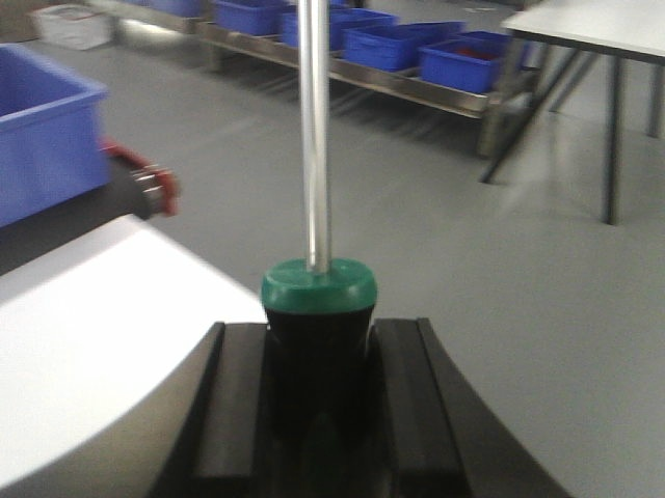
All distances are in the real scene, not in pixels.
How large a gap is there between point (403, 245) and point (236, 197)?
0.774m

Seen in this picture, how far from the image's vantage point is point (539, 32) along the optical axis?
1922 millimetres

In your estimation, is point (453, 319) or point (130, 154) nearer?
point (130, 154)

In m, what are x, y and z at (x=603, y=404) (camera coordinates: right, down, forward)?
(0.796, 0.502, 1.457)

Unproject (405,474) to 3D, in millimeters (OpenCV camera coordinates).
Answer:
(11, 33, 68)

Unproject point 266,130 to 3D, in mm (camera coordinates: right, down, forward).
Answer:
(-299, -534, 2833)

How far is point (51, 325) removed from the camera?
0.680 metres

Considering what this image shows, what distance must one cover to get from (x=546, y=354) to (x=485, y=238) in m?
0.588

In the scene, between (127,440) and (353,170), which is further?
(353,170)

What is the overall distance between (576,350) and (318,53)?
1.756 meters

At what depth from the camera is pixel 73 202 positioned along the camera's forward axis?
2.737ft

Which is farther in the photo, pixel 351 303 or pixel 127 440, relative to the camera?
pixel 351 303

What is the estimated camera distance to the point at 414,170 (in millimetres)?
2500

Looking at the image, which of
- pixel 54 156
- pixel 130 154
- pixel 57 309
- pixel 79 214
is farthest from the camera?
pixel 130 154

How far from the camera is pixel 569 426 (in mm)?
1397

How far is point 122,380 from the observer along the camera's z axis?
61.6 centimetres

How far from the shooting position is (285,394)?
0.100 metres

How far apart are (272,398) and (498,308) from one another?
5.842 feet

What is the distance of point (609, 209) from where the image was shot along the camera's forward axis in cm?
213.1

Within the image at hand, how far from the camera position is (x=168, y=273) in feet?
2.521

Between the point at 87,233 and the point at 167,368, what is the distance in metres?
0.324

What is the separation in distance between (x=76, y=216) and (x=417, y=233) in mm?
1480

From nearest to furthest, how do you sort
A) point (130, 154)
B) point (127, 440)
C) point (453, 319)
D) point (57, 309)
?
point (127, 440) < point (57, 309) < point (130, 154) < point (453, 319)
